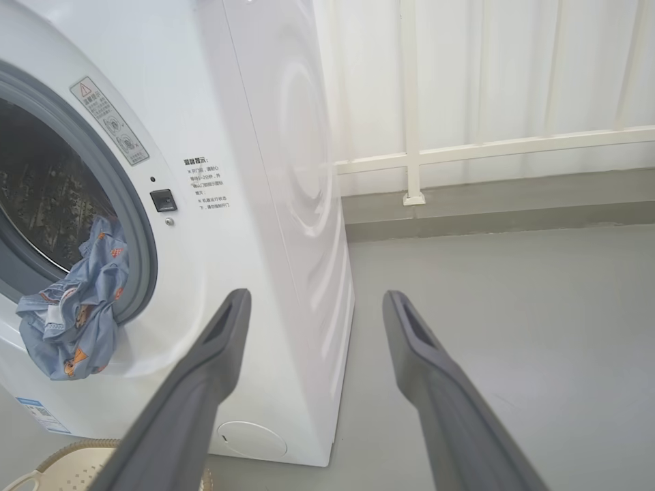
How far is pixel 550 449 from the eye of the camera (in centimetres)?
47.0

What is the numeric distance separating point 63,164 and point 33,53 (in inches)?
11.55

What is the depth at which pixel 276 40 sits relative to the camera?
36.1 centimetres

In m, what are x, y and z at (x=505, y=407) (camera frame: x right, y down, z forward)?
(0.284, 0.259, 0.534)

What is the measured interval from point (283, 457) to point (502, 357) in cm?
43.1

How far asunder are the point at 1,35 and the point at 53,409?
0.582 meters

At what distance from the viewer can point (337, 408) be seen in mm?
558

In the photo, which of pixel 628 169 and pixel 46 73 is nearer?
pixel 46 73

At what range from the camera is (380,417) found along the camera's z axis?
558mm

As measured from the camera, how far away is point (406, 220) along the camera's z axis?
42.13 inches

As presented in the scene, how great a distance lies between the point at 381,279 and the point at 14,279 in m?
0.755

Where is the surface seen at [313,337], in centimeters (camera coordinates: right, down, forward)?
(-1.9, 12.2, 44.0)

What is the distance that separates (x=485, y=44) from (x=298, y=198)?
87.9 cm

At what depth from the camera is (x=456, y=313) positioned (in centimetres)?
75.7

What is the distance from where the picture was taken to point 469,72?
1018 mm

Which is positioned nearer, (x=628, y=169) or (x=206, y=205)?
(x=206, y=205)

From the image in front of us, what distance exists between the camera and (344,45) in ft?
3.347

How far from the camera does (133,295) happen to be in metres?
0.383

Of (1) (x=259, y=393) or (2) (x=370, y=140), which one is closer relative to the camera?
(1) (x=259, y=393)

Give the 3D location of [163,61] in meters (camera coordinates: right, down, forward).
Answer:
(-0.113, -0.126, 0.235)

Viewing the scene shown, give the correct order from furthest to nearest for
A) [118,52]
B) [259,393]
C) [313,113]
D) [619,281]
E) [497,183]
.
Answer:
[497,183]
[619,281]
[313,113]
[259,393]
[118,52]

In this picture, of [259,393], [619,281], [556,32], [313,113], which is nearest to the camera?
[259,393]

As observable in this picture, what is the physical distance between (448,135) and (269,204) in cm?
94.2
